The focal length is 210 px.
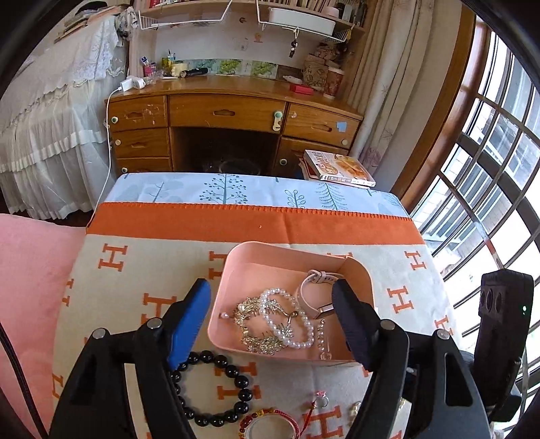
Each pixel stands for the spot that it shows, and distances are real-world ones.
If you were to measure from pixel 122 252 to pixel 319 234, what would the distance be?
12.25 inches

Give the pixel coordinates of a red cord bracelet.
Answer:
(270, 422)

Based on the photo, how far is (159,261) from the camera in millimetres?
254

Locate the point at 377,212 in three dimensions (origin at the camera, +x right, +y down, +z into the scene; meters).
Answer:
(0.236, -0.037, 0.405)

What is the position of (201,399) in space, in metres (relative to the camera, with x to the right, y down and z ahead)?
(-0.071, 0.179, 0.155)

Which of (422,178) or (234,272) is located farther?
(422,178)

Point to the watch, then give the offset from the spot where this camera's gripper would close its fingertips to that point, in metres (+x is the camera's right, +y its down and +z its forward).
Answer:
[312, 294], offset (0.058, 0.050, 0.129)

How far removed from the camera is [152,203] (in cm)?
31.8

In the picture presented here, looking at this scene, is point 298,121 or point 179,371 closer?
point 179,371

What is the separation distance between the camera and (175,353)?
0.211 ft

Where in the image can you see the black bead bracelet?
(219, 388)

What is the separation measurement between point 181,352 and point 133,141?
1.04 m

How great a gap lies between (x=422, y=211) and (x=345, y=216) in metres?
0.72

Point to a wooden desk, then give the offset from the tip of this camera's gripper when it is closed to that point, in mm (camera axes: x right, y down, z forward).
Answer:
(230, 111), offset (-158, -515, 613)

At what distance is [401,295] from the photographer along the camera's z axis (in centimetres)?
27.6

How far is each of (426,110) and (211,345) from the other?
96.2cm

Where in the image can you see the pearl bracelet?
(287, 317)

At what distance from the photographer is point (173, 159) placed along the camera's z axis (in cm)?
90.2

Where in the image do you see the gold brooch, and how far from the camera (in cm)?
(257,324), 21.7 cm

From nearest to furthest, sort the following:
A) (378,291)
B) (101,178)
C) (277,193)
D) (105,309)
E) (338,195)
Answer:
(105,309) < (378,291) < (277,193) < (338,195) < (101,178)

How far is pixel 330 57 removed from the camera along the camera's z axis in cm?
85.1

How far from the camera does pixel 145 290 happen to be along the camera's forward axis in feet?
0.73

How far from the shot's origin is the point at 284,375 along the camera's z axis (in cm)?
18.8
